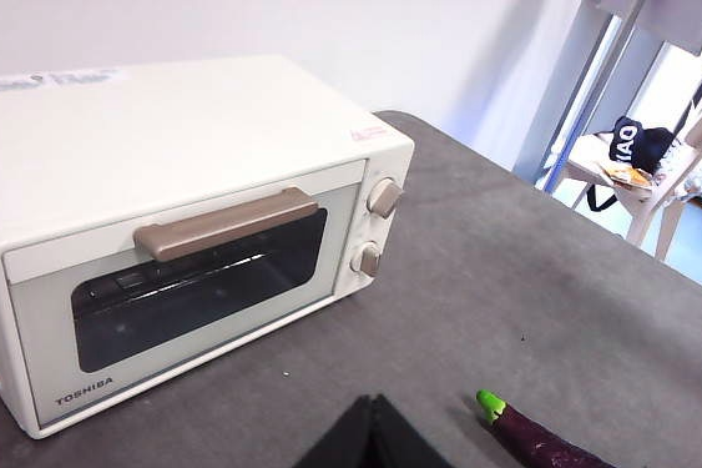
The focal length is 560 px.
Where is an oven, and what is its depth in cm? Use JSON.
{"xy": [187, 225], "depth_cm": 37.5}
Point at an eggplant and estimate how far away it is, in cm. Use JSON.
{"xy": [562, 457], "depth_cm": 50.8}
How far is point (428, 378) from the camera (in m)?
0.587
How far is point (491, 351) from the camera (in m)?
0.642
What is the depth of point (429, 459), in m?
0.097
